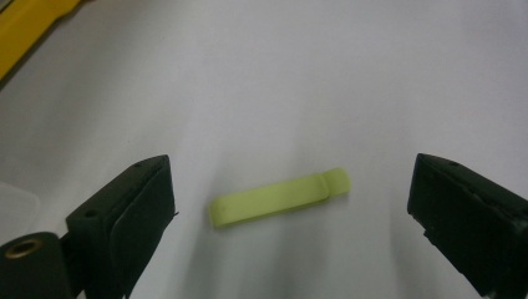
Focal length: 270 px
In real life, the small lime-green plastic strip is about 2.9 in long.
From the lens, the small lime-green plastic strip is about 5.2 in away.
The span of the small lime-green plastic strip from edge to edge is 0.5 in.
